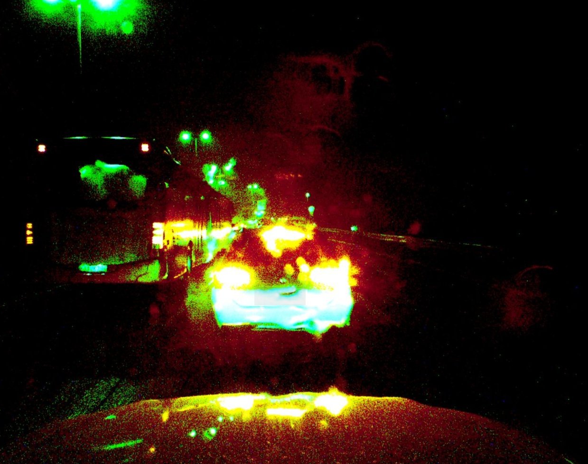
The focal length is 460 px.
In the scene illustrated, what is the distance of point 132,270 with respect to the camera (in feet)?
26.6

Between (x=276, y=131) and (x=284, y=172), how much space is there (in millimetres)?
460

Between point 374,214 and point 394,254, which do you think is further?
point 374,214

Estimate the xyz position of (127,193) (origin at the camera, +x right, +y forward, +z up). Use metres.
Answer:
(-2.96, 8.03, 0.68)

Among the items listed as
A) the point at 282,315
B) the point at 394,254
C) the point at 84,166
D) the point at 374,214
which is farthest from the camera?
the point at 374,214

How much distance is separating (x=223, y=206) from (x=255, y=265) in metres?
16.2

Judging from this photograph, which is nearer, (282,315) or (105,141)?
(282,315)

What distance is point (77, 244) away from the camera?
8009 mm

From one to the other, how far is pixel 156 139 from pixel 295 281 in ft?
14.5

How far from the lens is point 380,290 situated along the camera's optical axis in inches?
395

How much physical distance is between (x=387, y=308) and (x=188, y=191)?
5511 mm

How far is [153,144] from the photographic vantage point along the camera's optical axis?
320 inches

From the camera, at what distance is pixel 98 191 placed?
26.4 ft

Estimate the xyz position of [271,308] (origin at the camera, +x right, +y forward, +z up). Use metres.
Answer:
(-0.25, 5.18, -0.85)

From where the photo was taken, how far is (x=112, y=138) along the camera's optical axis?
8.09 metres

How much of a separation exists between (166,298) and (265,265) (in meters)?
4.27

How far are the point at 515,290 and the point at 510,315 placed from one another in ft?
8.98

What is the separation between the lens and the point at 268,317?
5.21 meters

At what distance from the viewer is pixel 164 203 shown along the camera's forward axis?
833 cm

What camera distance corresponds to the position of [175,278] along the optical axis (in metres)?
9.52

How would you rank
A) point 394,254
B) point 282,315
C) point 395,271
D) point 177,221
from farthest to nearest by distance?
point 394,254 > point 395,271 > point 177,221 > point 282,315

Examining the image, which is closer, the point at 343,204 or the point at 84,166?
the point at 84,166

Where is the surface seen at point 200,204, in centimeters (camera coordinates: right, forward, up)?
(-280, 1372, 82)
